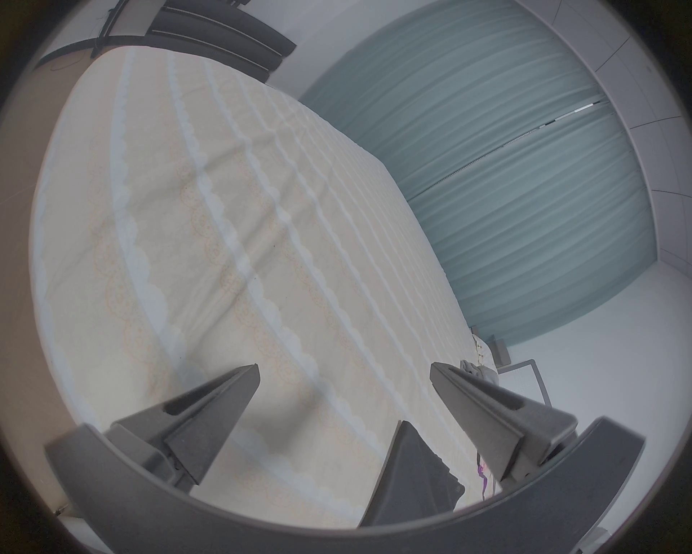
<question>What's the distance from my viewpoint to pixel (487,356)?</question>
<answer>The camera is 106.6 centimeters from pixel (487,356).</answer>
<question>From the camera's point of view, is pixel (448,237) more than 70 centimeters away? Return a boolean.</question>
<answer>True</answer>
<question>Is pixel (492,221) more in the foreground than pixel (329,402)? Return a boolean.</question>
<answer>False</answer>
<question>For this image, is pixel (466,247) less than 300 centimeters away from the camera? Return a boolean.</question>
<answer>True</answer>
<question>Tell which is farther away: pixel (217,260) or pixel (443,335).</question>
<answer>Farther: pixel (443,335)</answer>
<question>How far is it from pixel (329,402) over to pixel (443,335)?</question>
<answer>It's about 51.6 centimeters.</answer>
